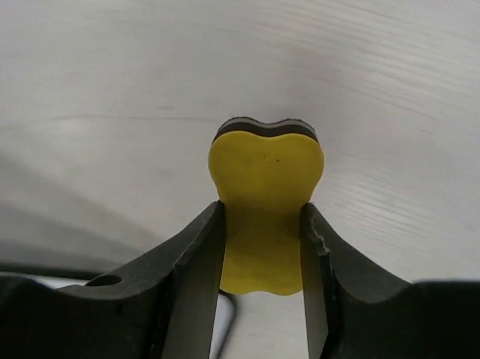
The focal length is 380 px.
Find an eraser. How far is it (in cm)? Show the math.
Position in the image: (265, 197)
Edges: (263, 291), (267, 123)
Span in pixels = √((267 - 263)² + (291 - 123)²) = 168 px
Actual span ≈ 6.7 cm
Depth = focal length × actual span / span in pixels = 380 × 6.7 / 168 = 15.2 cm
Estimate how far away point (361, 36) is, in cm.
21.6
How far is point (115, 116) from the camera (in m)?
0.244
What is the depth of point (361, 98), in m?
0.226
